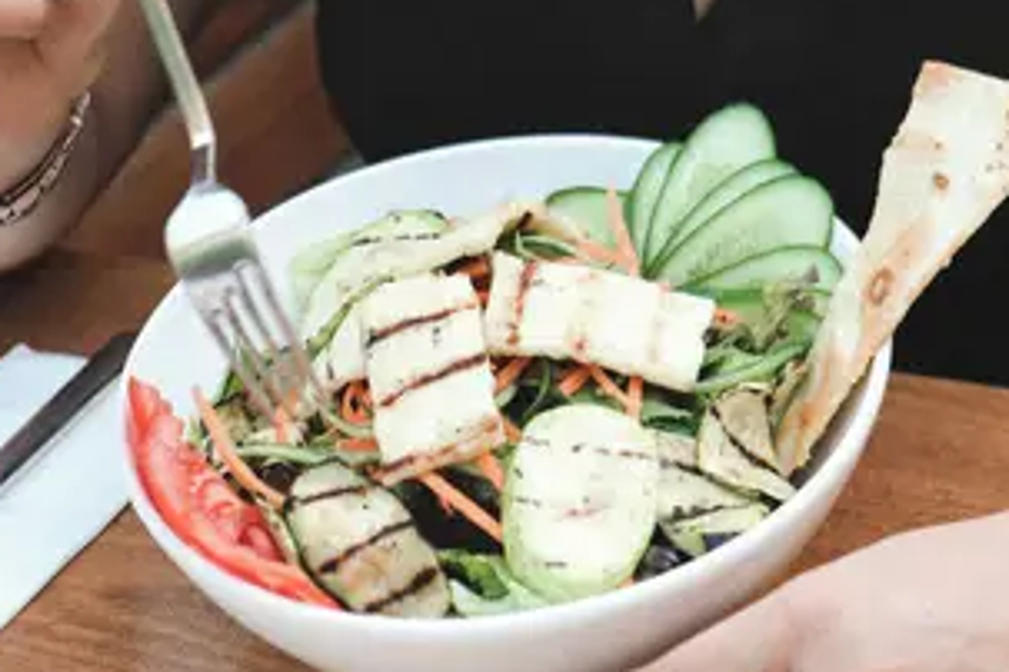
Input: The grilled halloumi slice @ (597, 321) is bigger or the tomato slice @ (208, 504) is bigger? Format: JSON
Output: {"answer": "tomato slice"}
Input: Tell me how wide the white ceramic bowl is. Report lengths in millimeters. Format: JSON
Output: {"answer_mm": 177}
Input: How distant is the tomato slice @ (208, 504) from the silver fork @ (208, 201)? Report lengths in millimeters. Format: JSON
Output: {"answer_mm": 101}
